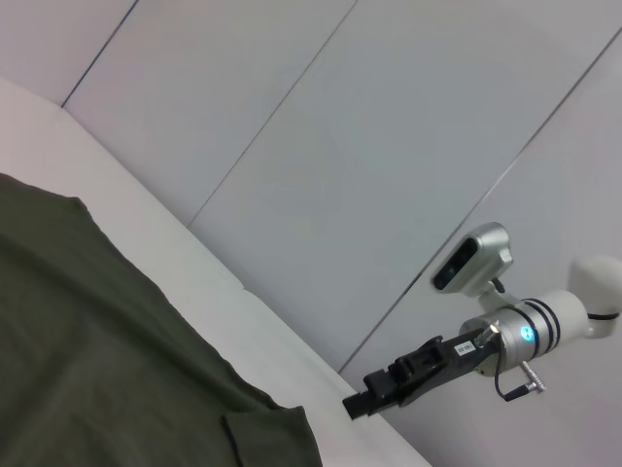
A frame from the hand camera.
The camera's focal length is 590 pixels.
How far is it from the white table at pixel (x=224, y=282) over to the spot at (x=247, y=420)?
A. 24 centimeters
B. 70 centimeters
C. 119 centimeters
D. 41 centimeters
D

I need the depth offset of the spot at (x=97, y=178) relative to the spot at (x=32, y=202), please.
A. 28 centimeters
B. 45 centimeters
A

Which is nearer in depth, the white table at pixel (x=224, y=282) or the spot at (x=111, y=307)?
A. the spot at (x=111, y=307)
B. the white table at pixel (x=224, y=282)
A

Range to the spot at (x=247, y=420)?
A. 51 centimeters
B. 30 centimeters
A

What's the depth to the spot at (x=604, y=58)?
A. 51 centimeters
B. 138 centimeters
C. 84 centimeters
C

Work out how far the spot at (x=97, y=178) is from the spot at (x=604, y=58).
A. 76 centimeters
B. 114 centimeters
A

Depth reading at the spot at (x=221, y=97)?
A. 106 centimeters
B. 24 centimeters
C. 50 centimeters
A

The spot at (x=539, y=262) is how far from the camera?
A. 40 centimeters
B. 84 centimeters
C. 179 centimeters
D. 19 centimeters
B

